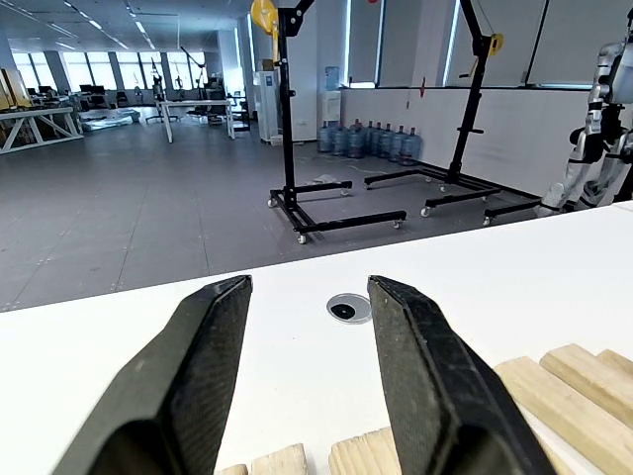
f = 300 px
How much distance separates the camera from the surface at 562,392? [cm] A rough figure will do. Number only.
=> 23
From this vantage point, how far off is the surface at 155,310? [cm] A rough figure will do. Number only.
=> 36
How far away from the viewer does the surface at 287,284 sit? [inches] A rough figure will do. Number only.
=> 16
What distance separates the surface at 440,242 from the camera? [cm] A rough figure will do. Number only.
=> 51
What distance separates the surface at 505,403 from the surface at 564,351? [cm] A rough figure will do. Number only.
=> 30
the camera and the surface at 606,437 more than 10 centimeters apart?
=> Yep
